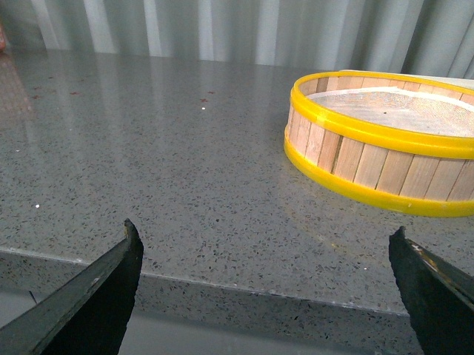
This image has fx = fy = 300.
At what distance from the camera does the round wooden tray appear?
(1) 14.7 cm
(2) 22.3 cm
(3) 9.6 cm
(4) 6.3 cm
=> (2)
